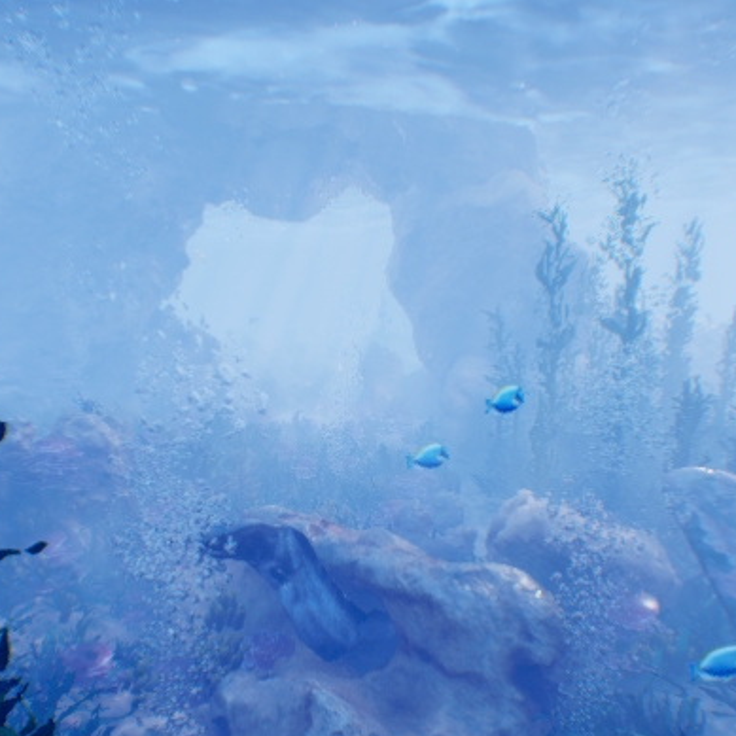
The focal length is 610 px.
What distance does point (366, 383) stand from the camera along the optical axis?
31867 millimetres

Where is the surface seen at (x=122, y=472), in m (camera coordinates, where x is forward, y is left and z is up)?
(13.49, 5.70, -2.45)

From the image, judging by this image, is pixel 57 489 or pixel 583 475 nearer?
pixel 57 489

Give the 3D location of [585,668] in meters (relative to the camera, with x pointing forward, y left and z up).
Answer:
(8.77, -3.28, -4.57)

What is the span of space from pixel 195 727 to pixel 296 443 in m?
13.7

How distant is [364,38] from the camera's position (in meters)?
18.2

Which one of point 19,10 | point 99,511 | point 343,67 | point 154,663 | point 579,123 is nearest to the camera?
point 154,663

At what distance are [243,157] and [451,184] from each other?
27.5 ft

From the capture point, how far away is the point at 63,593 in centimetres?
1040

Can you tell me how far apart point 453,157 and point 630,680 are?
21.5m

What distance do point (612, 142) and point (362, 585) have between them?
93.5 feet

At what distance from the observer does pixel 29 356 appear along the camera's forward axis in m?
24.9

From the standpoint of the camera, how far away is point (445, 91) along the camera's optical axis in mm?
23023

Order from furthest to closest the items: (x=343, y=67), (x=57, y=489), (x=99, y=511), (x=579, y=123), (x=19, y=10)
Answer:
(x=579, y=123) → (x=343, y=67) → (x=19, y=10) → (x=99, y=511) → (x=57, y=489)

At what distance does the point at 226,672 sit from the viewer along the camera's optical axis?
8492 millimetres

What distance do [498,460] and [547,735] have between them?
11352mm

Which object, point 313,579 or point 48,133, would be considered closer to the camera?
point 313,579

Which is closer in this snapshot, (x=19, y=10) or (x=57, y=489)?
(x=57, y=489)

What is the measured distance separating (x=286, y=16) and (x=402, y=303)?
46.3 feet

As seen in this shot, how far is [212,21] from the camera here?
55.1 ft

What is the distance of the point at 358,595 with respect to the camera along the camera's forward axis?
10.1 metres

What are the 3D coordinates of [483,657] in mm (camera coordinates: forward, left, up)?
(8115, -1617, -4094)

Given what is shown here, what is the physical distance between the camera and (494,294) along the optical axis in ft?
85.9
